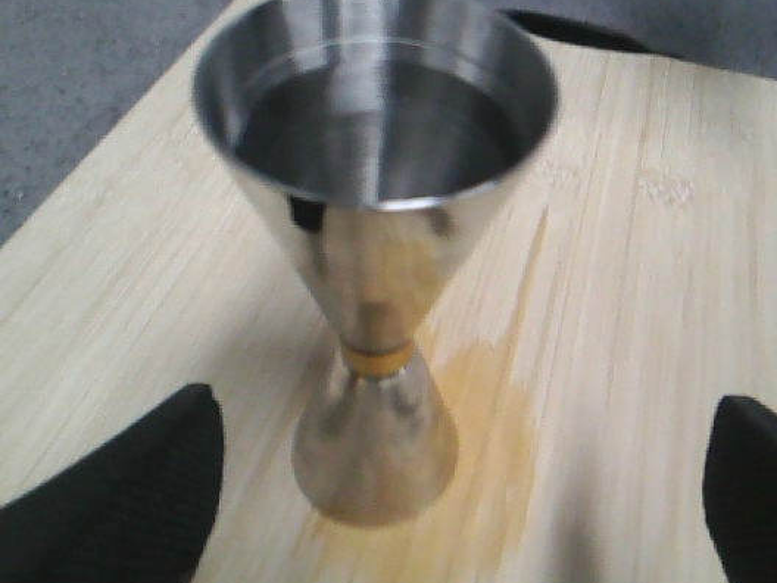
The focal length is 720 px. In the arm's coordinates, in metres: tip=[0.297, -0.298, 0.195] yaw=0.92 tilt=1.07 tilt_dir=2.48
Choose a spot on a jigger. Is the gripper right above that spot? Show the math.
Jigger: pixel (375, 280)
Where the gripper would land: (449, 567)
Error right in the picture ≈ -0.015 m
Error up in the picture ≈ 0.010 m
Picture right, in the arm's axes = (cos(yaw), sin(yaw)) = (cos(0.92), sin(0.92)) = (0.606, 0.796)
Picture up, in the arm's axes = (-sin(yaw), cos(yaw)) = (-0.796, 0.606)
Move = error right · picture right + error up · picture up = -0.015 · (0.606, 0.796) + 0.010 · (-0.796, 0.606) = (-0.017, -0.006) m
Target = tip + move = (0.297, -0.298) + (-0.017, -0.006) = (0.280, -0.304) m
Distance to move = √((-0.017)² + (-0.006)²) = 0.018 m
Lined up (within 0.02 m)? 0.018 < 0.02, so yes
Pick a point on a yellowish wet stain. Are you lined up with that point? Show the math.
Yellowish wet stain: pixel (486, 412)
Where the gripper would land: (449, 567)
Error right in the picture ≈ 0.008 m
Error up in the picture ≈ 0.039 m
Picture right, in the arm's axes = (cos(yaw), sin(yaw)) = (cos(0.92), sin(0.92)) = (0.606, 0.796)
Picture up, in the arm's axes = (-sin(yaw), cos(yaw)) = (-0.796, 0.606)
Move = error right · picture right + error up · picture up = 0.008 · (0.606, 0.796) + 0.039 · (-0.796, 0.606) = (-0.026, 0.030) m
Target = tip + move = (0.297, -0.298) + (-0.026, 0.030) = (0.271, -0.268) m
Distance to move = √((-0.026)² + 0.030²) = 0.040 m
Lined up (within 0.02 m)? 0.040 ≥ 0.02, so no
